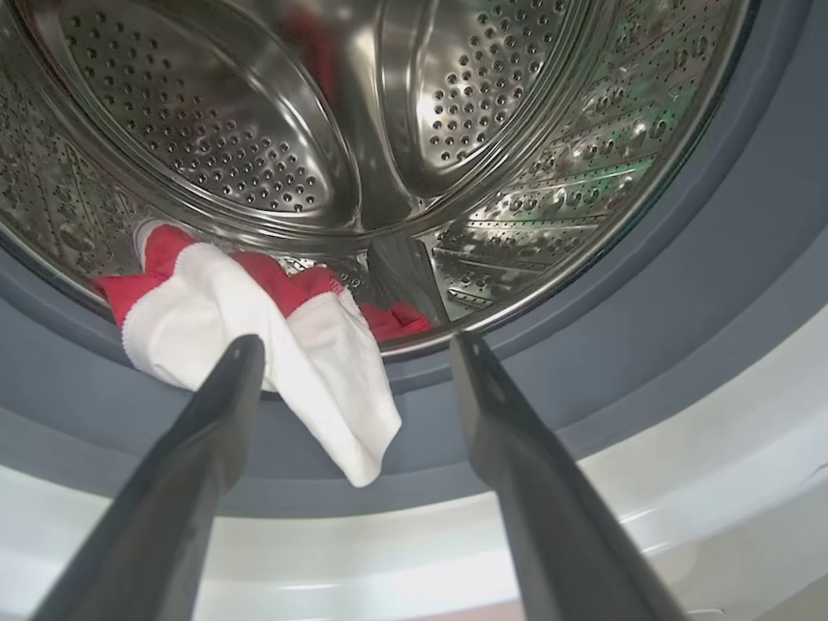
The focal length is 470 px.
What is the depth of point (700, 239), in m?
0.161
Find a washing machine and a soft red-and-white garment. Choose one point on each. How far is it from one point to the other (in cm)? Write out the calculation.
Washing machine: pixel (637, 272), depth: about 18.0 cm
Soft red-and-white garment: pixel (207, 296), depth: about 19.9 cm
Difference across the image: about 17.2 cm
Depth difference = 19.9 - 18.0 = 1.9 cm
Total distance = sqrt(difference across the image^2 + depth difference^2) = sqrt(17.2^2 + 1.9^2) = 17.3 cm
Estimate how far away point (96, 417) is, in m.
0.190
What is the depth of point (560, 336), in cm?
19.8
